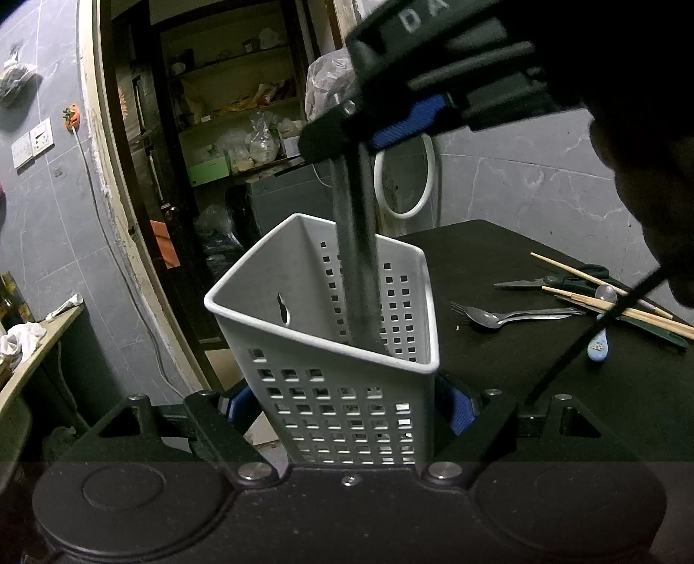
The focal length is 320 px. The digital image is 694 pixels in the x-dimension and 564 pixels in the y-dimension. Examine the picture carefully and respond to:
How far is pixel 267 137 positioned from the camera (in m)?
1.791

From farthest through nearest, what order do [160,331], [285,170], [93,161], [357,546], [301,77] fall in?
[301,77], [285,170], [160,331], [93,161], [357,546]

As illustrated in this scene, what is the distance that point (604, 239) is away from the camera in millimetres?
369

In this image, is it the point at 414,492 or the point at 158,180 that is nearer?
the point at 414,492

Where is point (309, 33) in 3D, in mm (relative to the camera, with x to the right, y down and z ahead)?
(-234, -1548, 1392)

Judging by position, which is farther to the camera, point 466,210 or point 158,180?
point 158,180

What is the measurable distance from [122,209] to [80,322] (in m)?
0.380

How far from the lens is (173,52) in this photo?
1.360 metres

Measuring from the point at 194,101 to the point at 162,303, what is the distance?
1.446m

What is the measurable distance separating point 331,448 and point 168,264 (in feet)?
5.494

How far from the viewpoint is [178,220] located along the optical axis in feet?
4.589

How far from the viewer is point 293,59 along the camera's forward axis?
60.54 inches

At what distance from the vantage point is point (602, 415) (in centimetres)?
19.9

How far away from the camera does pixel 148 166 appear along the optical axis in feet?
4.116

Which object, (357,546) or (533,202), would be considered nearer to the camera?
(357,546)

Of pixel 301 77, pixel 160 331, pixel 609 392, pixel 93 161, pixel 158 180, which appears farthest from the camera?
pixel 301 77

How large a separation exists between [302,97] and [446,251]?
65.07 inches

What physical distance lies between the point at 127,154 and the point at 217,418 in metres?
0.984

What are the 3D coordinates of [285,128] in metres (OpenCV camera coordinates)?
(-0.401, -1.070, 1.782)

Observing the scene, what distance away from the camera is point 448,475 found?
5.7 cm

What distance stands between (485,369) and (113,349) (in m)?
1.000

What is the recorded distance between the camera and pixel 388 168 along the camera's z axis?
831 mm

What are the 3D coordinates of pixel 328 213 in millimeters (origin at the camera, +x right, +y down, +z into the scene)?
(-83, -328, 1188)
